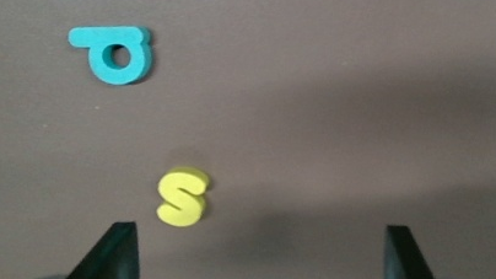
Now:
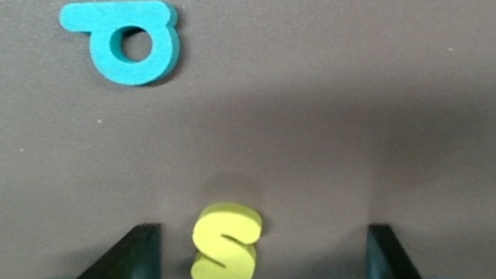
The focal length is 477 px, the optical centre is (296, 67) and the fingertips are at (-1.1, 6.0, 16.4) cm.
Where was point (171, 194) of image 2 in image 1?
[145, 160]
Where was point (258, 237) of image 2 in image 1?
[205, 190]
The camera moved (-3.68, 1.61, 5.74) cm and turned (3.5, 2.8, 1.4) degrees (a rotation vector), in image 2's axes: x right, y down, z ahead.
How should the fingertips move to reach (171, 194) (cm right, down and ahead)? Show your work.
Same point in image 1: (145, 160)
Lens distortion: small
Without the rotation = (145, 160) rotated by (-3.5, -2.8, -1.4) degrees = (119, 197)
Shift in x = 119 - 171 = -52 px
Pixels from centre = 119 - 296 = -177 px
Depth = (focal length × move right - pixels from centre × move ahead) / shift = (477 × (-3.68) - (-177) × 5.74) / (-52) = (-1755.36 - (-1015.98)) / (-52) = -739.38 / (-52) = 14.2 cm
Right of the camera = (x - centre x) × depth / focal length = (171 - 296) × 14.2 / 477 = -3.7 cm
Down from the camera = (y - centre y) × depth / focal length = (194 - 67) × 14.2 / 477 = 3.8 cm
From the fingertips = (right, down, depth) - fingertips = (-3.7, 3.8, 14.2) - (-1.1, 6.0, 16.4) = (-2.6, -2.2, -2.2) cm
Between the fingers? no
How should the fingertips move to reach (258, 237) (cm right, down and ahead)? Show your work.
Same point in image 1: (205, 190)
Lens distortion: small
Without the rotation = (205, 190) rotated by (-3.5, -2.8, -1.4) degrees = (182, 226)
Shift in x = 182 - 258 = -76 px
Pixels from centre = 182 - 296 = -114 px
Depth = (focal length × move right - pixels from centre × move ahead) / shift = (477 × (-3.68) - (-114) × 5.74) / (-76) = (-1755.36 - (-654.36)) / (-76) = -1101 / (-76) = 14.5 cm
Right of the camera = (x - centre x) × depth / focal length = (258 - 296) × 14.5 / 477 = -1.2 cm
Down from the camera = (y - centre y) × depth / focal length = (237 - 67) × 14.5 / 477 = 5.2 cm
From the fingertips = (right, down, depth) - fingertips = (-1.2, 5.2, 14.5) - (-1.1, 6.0, 16.4) = (-0.1, -0.8, -1.9) cm
Between the fingers? yes
